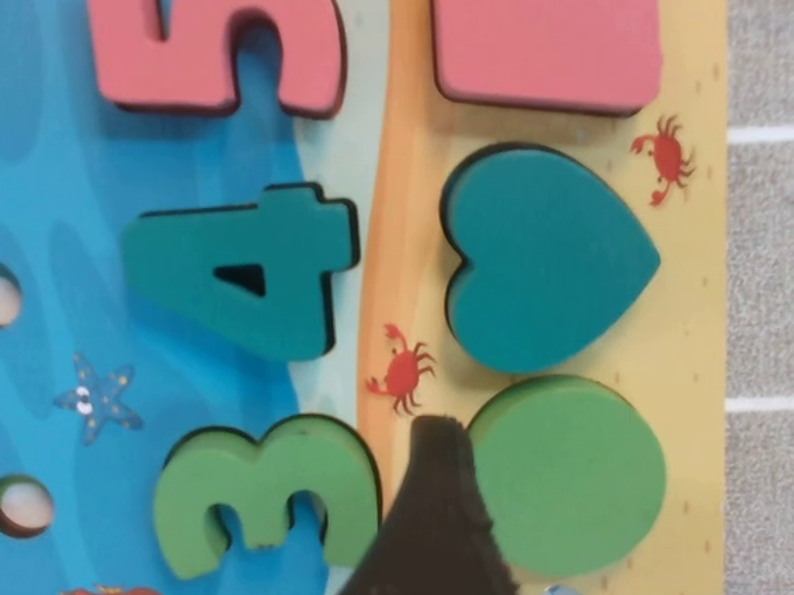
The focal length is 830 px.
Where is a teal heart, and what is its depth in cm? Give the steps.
Location: (542, 261)
Endpoints: (448, 179), (602, 333)
Span in the image = sqrt((602 - 448)^2 + (333 - 179)^2) = 218 px
Actual span: about 3.6 cm
Depth = focal length * actual span / span in the image = 830 * 3.6 / 218 = 13.7 cm
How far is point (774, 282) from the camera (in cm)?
15.0
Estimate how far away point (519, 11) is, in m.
0.128
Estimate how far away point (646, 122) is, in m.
0.138
